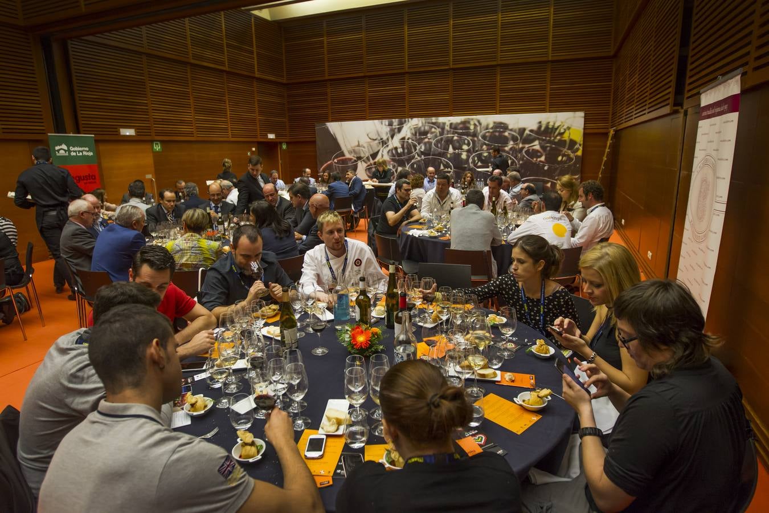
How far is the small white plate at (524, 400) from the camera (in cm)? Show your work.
Edges: (514, 397), (546, 406)
Real size across the line of sight ≈ 15.1 cm
Apparent size = √((546 − 514)² + (406 − 397)²) = 33 px
Focal length ≈ 430 px
Depth = focal length × real size ÷ apparent size = 430 × 15.1 ÷ 33 = 196.8 cm
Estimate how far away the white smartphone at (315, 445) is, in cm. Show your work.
Edges: (315, 434), (315, 459)
Real size across the line of sight ≈ 9.7 cm
Apparent size = 459 − 434 = 25 px
Depth = focal length × real size ÷ apparent size = 430 × 9.7 ÷ 25 = 166.8 cm
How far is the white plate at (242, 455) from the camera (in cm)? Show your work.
Edges: (230, 453), (266, 446)
Real size across the line of sight ≈ 14.0 cm
Apparent size = √((266 − 230)² + (453 − 446)²) = 37 px
Depth = focal length × real size ÷ apparent size = 430 × 14.0 ÷ 37 = 162.7 cm
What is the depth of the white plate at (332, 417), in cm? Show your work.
Edges: (340, 399), (330, 435)
Real size across the line of sight ≈ 17.0 cm
Apparent size = √((340 − 330)² + (435 − 399)²) = 37 px
Depth = focal length × real size ÷ apparent size = 430 × 17.0 ÷ 37 = 197.6 cm
